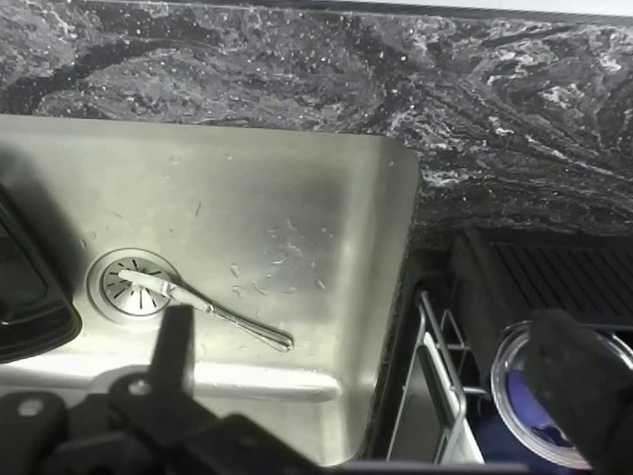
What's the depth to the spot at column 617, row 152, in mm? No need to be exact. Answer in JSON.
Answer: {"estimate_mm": 484}
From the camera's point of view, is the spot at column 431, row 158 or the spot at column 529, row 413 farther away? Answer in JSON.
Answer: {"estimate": "spot at column 431, row 158"}
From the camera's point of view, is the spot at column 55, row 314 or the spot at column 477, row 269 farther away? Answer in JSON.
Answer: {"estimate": "spot at column 55, row 314"}
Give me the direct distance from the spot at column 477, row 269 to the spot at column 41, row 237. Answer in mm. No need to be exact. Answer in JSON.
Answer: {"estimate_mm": 477}
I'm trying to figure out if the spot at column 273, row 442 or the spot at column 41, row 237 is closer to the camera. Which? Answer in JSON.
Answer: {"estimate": "spot at column 273, row 442"}
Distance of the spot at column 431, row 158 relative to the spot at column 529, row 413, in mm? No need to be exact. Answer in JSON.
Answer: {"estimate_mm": 196}
